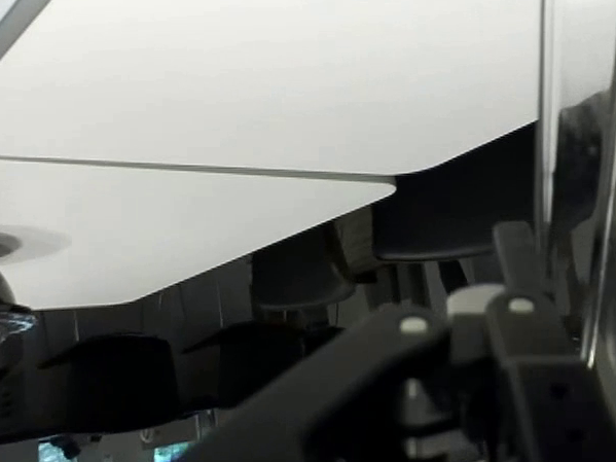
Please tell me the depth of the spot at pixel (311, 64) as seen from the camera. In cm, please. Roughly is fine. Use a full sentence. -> From the viewpoint of this photo, the spot at pixel (311, 64) is 55 centimetres away.
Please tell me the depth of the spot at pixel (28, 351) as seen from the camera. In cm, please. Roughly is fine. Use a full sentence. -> From the viewpoint of this photo, the spot at pixel (28, 351) is 360 centimetres away.
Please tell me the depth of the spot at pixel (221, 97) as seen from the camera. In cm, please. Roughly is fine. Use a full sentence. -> From the viewpoint of this photo, the spot at pixel (221, 97) is 59 centimetres away.
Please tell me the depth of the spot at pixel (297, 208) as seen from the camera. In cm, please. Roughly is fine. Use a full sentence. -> From the viewpoint of this photo, the spot at pixel (297, 208) is 101 centimetres away.
